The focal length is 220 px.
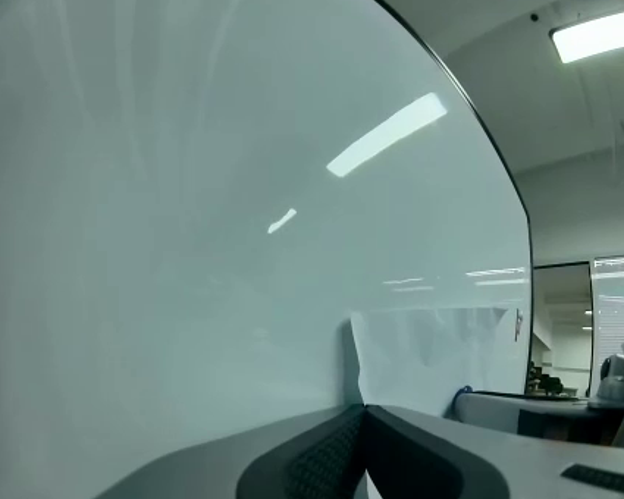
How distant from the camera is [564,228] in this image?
54.94 inches

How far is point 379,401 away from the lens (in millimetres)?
99

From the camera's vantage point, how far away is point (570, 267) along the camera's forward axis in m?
1.280

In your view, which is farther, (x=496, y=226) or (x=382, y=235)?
(x=496, y=226)

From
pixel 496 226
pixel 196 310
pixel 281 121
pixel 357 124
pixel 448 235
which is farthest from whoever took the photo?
pixel 496 226

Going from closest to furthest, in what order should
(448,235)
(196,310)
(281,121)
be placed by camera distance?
(196,310)
(281,121)
(448,235)

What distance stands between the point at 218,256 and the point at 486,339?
0.229 m

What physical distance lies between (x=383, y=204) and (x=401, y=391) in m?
0.113

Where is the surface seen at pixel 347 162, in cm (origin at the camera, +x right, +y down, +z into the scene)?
(1.7, -4.6, 11.6)

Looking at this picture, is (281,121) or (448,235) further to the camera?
(448,235)

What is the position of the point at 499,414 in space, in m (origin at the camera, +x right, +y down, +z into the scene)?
(0.120, 0.106, 0.085)

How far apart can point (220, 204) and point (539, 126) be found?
2.812 metres

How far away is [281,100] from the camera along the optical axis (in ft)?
0.343

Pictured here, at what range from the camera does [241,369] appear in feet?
0.231

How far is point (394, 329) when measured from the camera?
116 millimetres

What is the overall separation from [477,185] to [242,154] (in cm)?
26.1

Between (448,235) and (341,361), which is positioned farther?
(448,235)

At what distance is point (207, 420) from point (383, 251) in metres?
0.112

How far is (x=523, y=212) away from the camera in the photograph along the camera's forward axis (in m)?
0.390

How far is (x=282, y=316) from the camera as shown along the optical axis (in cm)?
8.2

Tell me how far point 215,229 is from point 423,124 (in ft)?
0.626

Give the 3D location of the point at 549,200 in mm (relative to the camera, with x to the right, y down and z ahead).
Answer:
(2520, -722, 1611)

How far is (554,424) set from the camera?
52 millimetres
